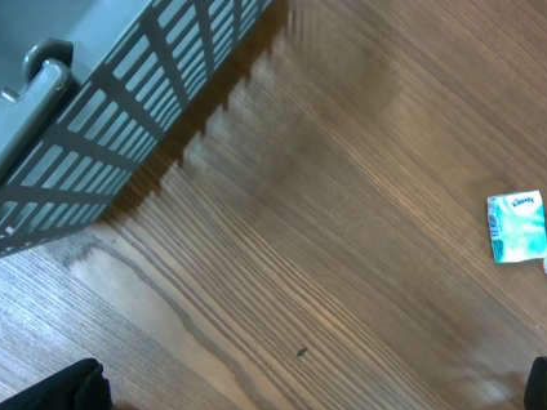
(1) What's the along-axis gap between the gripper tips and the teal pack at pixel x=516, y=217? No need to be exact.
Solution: Looks like 33 centimeters.
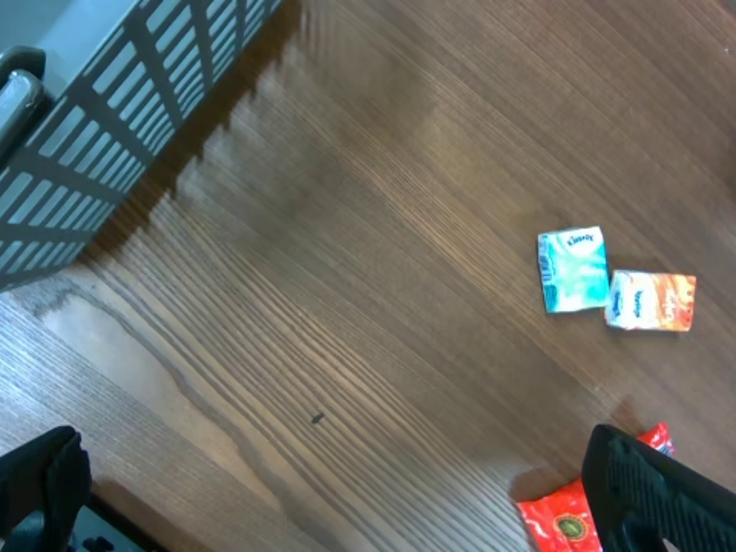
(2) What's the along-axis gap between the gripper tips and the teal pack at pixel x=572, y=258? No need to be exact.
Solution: Looks like 33 centimeters.
